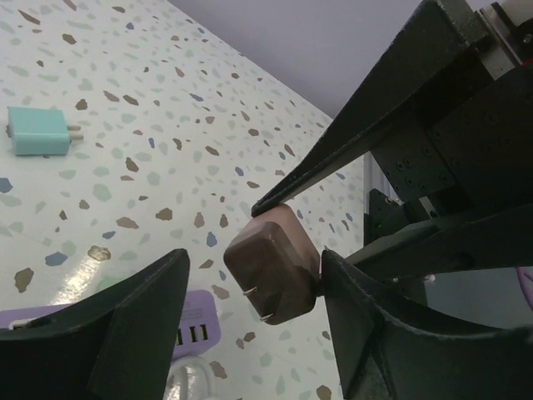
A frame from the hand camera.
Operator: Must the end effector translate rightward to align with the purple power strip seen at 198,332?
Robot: No.
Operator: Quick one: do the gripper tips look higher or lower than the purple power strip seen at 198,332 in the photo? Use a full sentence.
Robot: The gripper tips are higher in the photo.
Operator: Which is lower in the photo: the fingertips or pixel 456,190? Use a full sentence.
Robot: In the photo, the fingertips appear lower than pixel 456,190.
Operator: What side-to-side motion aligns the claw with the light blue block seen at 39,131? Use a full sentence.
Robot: Centering the tool tip on the light blue block seen at 39,131 calls for a sideways translation of 20.2 centimeters left.
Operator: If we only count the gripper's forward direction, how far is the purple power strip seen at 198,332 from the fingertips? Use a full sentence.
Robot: Along the gripper's pointing direction, the purple power strip seen at 198,332 lies ahead of the fingertips by 1.7 centimeters.
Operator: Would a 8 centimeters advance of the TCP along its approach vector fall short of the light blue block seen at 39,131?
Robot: Yes.
